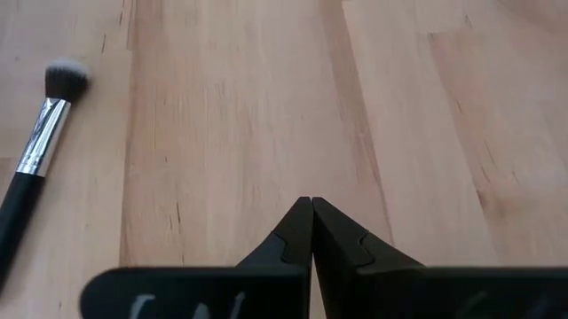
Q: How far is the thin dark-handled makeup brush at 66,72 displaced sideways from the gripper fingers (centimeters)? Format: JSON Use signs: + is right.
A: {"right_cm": -14.4}
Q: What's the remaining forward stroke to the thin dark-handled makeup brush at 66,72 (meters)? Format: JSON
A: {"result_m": 0.083}
